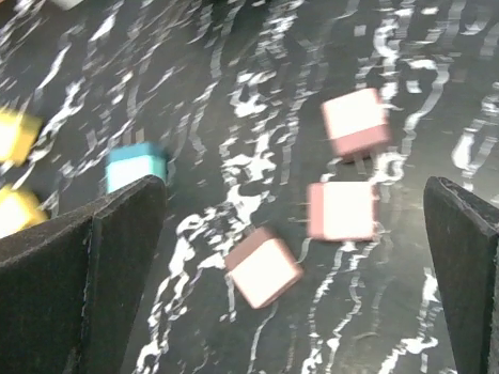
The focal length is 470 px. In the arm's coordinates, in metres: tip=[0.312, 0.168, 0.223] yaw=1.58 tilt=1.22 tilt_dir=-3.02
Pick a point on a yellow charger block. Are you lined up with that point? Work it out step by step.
Yellow charger block: at (11, 212)
Spot straight below the gripper: (383, 244)
Offset right in the image ~ -0.323 m
Offset up in the image ~ 0.035 m
Image right, in the arm's axes = (cos(yaw), sin(yaw)) = (cos(1.58), sin(1.58)) = (-0.009, 1.000)
Image up, in the arm's axes = (-sin(yaw), cos(yaw)) = (-1.000, -0.009)
Move = offset right * image right + offset up * image up = -0.323 * (-0.009, 1.000) + 0.035 * (-1.000, -0.009) = (-0.032, -0.323) m
Target = tip + move = (0.312, 0.168) + (-0.032, -0.323) = (0.280, -0.155) m
Distance to move = sqrt((-0.032)**2 + (-0.323)**2) = 0.325 m
Lined up (within 0.02 m)? 0.325 >= 0.02, so no
